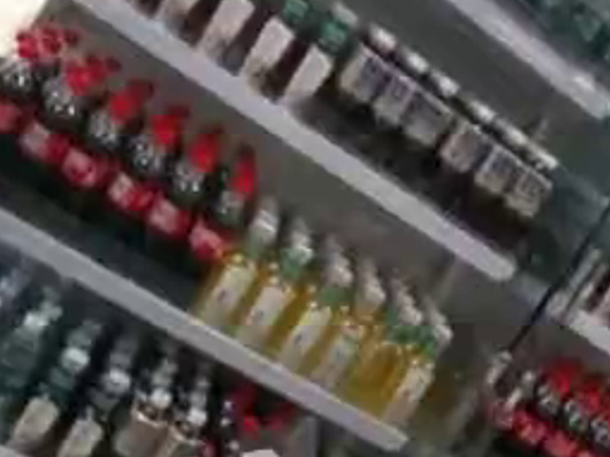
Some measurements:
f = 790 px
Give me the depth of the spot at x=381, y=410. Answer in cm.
Around 140 cm.

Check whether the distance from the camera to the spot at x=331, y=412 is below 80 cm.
No.

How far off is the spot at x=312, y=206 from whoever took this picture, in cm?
Around 165 cm.

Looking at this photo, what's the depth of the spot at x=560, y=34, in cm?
Around 137 cm.

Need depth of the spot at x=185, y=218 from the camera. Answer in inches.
Around 52 in.

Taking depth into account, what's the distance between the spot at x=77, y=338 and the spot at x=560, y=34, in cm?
Around 99 cm.

